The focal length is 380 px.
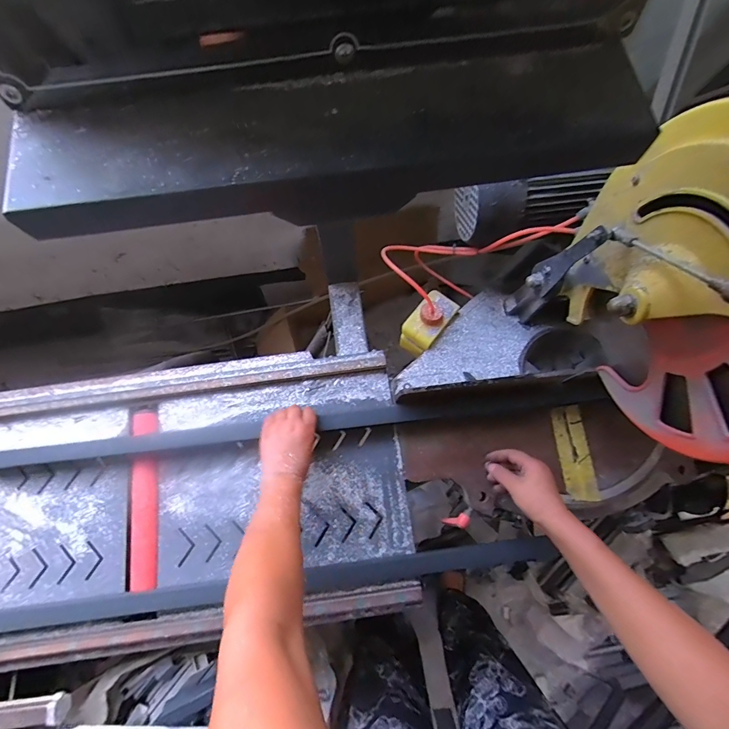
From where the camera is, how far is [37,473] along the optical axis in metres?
0.641

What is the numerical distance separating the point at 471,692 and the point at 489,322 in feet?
2.137

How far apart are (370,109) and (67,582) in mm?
766

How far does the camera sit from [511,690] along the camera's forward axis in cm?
62.9

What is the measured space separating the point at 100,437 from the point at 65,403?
0.275 ft

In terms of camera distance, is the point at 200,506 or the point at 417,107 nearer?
the point at 417,107

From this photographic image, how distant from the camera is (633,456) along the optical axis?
0.615 metres

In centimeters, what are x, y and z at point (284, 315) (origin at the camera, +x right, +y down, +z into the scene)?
(-25.8, -15.7, 123.3)

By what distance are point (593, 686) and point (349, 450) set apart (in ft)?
3.797

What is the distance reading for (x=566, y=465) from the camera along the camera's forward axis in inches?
24.58

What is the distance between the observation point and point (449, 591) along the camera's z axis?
1.117 meters

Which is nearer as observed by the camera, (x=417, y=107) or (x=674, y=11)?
(x=417, y=107)

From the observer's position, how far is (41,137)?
21.2 centimetres

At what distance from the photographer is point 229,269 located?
1178 millimetres

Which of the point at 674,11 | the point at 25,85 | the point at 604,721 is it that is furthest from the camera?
the point at 604,721

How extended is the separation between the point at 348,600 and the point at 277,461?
235 mm

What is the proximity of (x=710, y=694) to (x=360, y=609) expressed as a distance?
0.399m

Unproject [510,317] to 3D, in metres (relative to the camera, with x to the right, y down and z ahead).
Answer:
(0.259, -0.084, 0.683)

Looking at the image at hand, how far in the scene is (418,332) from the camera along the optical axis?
2.216 ft

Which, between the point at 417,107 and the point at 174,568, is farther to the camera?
the point at 174,568

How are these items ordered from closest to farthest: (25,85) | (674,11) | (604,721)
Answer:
(25,85) < (674,11) < (604,721)

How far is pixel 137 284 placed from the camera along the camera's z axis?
46.32 inches

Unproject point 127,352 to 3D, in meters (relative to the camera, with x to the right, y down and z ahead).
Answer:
(-0.885, -0.043, 1.433)
